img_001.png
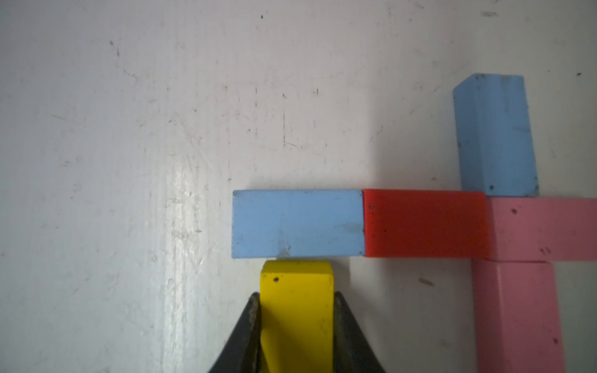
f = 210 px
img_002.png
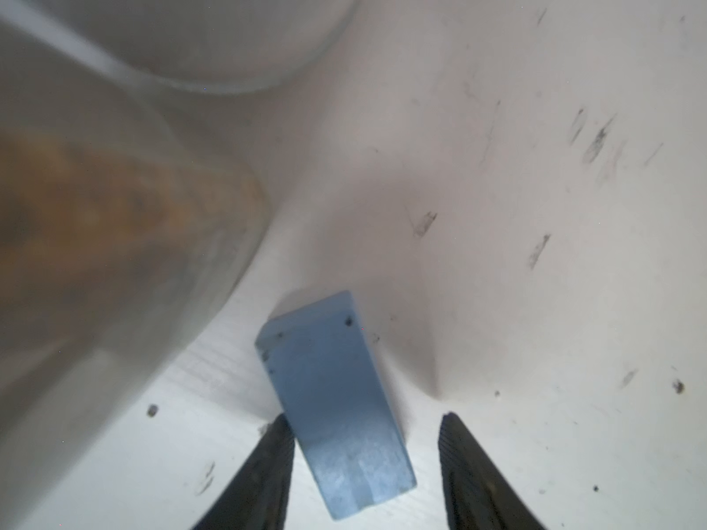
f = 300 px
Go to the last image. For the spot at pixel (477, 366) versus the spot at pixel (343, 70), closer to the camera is the spot at pixel (343, 70).
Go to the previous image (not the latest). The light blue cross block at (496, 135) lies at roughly 4.2 inches from the camera.
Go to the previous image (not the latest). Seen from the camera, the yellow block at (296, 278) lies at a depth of 3.4 inches.
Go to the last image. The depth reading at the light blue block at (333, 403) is 3.3 inches.
